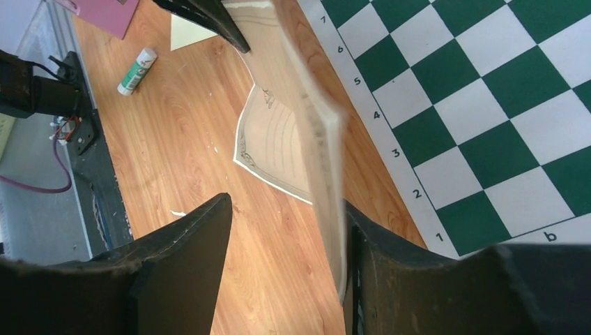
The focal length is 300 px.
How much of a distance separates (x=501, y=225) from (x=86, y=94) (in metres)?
0.636

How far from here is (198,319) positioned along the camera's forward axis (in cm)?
9.8

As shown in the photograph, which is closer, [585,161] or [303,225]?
[585,161]

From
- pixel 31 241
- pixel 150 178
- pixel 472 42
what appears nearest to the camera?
pixel 472 42

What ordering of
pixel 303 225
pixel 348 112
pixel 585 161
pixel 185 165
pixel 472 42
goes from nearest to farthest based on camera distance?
pixel 585 161
pixel 472 42
pixel 348 112
pixel 303 225
pixel 185 165

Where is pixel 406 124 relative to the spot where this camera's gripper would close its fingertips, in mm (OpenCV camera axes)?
(100, -52, 98)

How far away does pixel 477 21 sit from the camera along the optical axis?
0.222m

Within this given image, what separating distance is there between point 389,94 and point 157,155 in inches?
12.84

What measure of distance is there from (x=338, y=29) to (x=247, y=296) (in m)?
0.294

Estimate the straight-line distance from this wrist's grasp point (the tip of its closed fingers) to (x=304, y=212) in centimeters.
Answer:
15.1

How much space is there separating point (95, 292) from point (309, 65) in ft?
0.932

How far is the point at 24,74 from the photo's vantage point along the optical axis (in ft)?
1.503

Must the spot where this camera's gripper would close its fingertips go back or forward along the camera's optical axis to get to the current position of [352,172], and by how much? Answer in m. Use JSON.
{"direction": "forward", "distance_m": 0.122}

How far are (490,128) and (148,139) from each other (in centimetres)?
42.1

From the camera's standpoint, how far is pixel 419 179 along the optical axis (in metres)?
0.241

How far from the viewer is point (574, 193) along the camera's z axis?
19.1cm

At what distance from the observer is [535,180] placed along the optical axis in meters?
0.201

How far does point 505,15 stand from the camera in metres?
0.213

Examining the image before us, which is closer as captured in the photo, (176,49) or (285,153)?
(285,153)

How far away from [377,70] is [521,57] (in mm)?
102

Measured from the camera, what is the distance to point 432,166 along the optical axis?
0.774ft

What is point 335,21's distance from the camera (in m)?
0.284

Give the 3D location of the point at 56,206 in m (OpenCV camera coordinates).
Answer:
(-0.466, 0.080, 0.585)

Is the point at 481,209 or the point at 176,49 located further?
the point at 176,49

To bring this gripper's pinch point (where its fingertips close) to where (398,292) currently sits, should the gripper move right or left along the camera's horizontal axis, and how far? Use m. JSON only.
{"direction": "right", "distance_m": 0.027}

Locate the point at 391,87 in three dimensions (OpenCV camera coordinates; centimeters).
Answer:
(8.4, -6.7, 25.4)

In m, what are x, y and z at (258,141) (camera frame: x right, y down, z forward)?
(-0.035, -0.026, 0.317)
